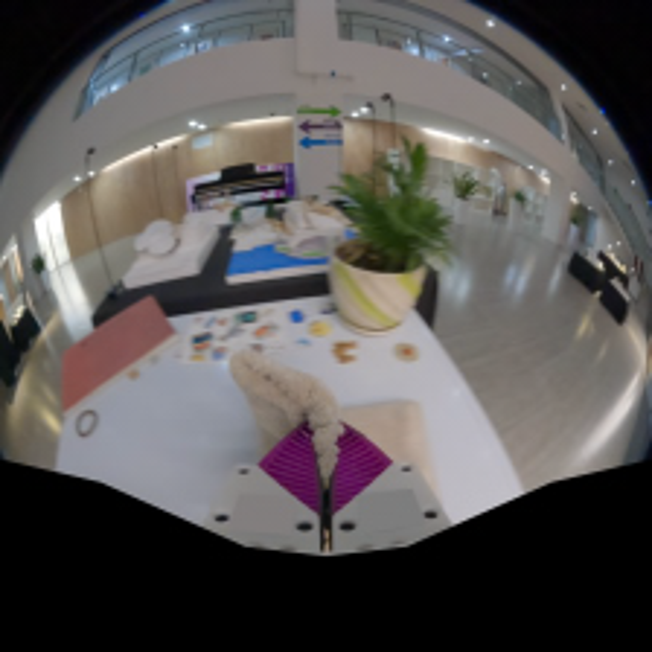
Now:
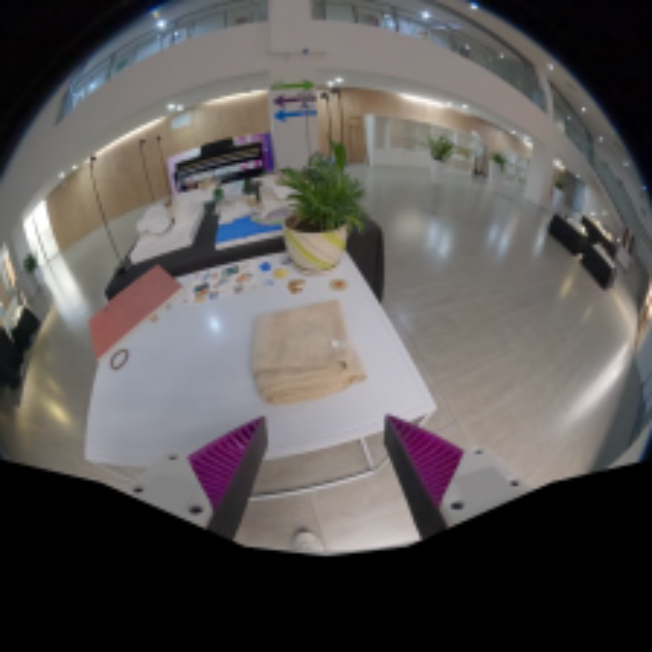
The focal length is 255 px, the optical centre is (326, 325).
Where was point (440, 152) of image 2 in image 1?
[464, 191]
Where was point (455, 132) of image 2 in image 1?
[476, 169]
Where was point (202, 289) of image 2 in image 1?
[203, 341]
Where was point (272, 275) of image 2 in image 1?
[307, 330]
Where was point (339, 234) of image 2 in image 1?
[414, 277]
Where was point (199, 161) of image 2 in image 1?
[218, 185]
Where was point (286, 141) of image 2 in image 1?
[310, 171]
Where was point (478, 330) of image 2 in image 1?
[514, 384]
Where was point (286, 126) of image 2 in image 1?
[311, 154]
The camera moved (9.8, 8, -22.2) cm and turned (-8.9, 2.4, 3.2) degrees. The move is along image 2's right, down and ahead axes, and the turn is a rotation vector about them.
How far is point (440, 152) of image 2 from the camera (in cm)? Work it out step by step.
Match in image 1: (464, 191)
Lens distortion: too large to triangulate
Estimated depth ~ 370.2 cm
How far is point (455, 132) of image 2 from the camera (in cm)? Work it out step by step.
Match in image 1: (476, 169)
Lens distortion: too large to triangulate
Estimated depth ~ 441.9 cm
